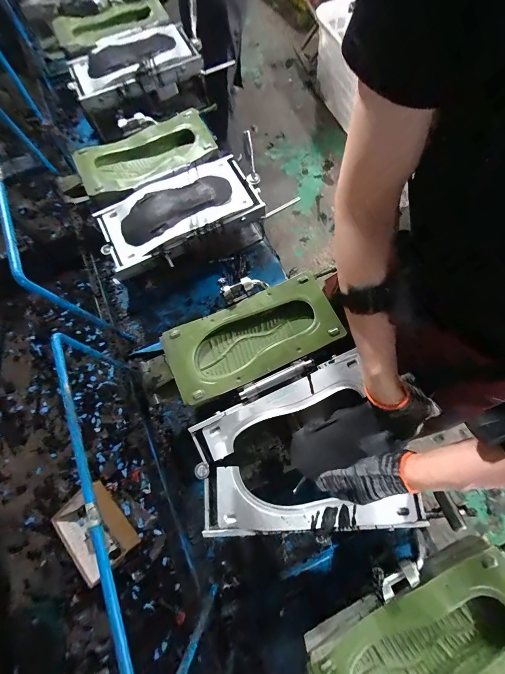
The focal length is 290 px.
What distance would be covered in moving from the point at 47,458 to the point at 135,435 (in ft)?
1.671

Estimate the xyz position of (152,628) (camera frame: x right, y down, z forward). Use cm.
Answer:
(-40.3, 117.0, 116.6)

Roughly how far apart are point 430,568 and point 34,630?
1.638 m

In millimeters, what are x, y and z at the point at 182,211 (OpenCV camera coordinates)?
(-169, -303, 702)

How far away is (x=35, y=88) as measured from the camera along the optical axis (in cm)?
126.9

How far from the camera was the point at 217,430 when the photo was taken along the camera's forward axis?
57.4cm

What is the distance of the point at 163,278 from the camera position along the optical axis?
0.838 meters

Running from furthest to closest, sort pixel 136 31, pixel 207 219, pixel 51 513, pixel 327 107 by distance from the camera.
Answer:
pixel 327 107 → pixel 51 513 → pixel 136 31 → pixel 207 219

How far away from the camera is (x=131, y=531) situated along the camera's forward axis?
129.4 centimetres

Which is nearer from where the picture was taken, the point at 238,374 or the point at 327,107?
the point at 238,374

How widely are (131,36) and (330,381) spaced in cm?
133.6

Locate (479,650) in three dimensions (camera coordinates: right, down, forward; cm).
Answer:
(37.8, 52.1, 48.3)

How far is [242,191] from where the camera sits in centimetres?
72.3

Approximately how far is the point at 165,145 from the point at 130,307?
0.476m

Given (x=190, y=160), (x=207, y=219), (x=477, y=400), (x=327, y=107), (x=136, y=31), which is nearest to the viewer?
(x=477, y=400)

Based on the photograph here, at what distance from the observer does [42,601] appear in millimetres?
1276

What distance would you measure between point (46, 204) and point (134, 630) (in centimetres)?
250.6

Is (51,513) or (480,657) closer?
(480,657)

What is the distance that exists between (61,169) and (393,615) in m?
1.477

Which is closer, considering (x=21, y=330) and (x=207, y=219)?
(x=207, y=219)

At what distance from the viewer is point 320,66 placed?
1951mm

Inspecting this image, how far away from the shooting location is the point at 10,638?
3.865 feet

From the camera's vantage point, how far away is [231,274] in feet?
2.758
